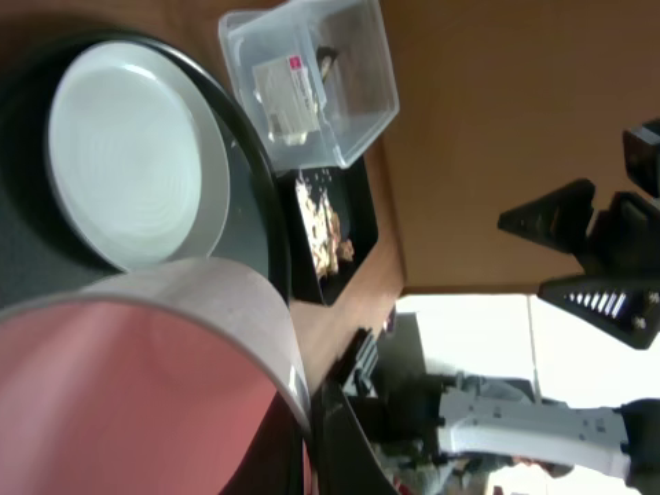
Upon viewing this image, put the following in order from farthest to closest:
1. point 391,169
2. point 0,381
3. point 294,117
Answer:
point 391,169, point 294,117, point 0,381

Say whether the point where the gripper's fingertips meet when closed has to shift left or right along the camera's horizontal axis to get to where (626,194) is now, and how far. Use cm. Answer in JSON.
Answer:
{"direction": "right", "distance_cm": 23.3}

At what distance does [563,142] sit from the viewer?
0.879 metres

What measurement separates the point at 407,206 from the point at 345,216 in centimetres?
32.9

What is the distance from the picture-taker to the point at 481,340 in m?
2.182

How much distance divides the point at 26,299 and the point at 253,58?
0.327m

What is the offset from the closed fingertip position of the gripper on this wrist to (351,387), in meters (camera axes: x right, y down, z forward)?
(0.036, 0.174, 0.572)

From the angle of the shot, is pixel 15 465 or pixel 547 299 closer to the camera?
pixel 15 465

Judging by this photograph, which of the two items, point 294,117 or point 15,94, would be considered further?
point 294,117

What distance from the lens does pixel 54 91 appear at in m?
0.295

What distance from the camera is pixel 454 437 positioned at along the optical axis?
0.533 m

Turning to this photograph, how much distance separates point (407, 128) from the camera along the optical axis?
985mm

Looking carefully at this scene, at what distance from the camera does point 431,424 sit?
1.767ft

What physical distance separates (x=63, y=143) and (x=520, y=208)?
35.5 centimetres

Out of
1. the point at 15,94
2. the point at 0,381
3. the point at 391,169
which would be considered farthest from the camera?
the point at 391,169

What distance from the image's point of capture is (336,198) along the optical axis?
724mm

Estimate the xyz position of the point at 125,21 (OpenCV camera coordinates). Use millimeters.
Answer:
(-173, -191, 369)

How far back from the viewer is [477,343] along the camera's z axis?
2.197 m

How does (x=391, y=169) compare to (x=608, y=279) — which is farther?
(x=391, y=169)

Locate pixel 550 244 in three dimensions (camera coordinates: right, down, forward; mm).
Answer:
(186, -3, 383)

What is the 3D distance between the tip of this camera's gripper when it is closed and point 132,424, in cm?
6.5

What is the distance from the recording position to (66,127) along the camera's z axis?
306mm

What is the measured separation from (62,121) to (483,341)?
2.167 m

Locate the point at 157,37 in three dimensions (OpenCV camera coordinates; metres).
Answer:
(-0.158, -0.192, 0.400)

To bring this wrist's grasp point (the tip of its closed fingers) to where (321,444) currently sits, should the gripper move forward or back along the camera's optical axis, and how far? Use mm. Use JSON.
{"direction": "back", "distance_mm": 26}

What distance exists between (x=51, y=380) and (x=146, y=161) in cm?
29.7

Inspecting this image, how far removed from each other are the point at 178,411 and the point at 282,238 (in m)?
0.402
